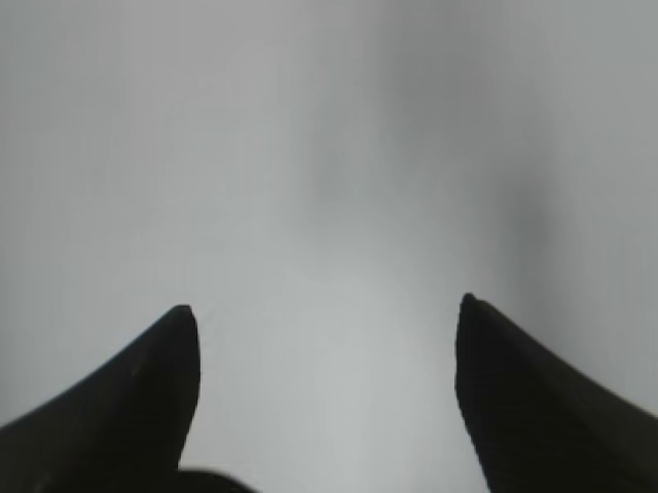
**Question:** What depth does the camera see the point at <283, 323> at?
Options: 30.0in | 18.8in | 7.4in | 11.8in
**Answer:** 11.8in

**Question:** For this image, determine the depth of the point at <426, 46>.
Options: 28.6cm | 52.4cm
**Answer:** 28.6cm

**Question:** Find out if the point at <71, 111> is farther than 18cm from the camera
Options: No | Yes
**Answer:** Yes

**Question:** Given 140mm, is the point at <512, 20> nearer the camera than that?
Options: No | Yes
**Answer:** No

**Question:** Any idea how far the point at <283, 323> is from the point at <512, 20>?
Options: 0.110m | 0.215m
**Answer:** 0.215m

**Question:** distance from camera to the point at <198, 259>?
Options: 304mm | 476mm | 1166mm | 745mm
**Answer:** 304mm

